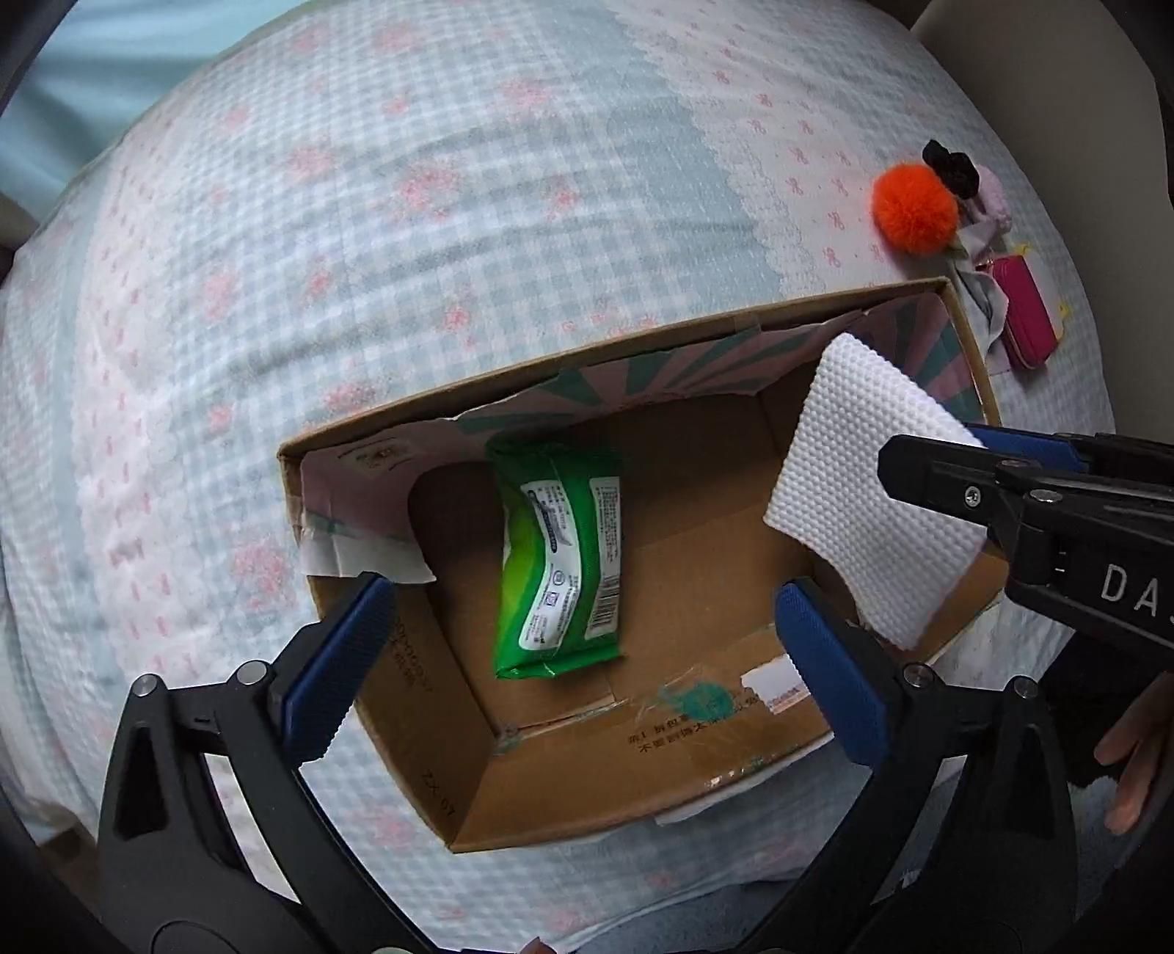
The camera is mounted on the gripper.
How wide is the green wipes pack where the fingers would close on it? Answer: Approximately 5.4 centimeters.
closer one? the orange pompom / the cloth at [899, 555] Answer: The cloth.
The green wipes pack — depth? Answer: Approximately 19.7 centimeters.
From the cloth at [899, 555], how far is the cardboard box at [503, 763]? Answer: Approximately 20.2 centimeters.
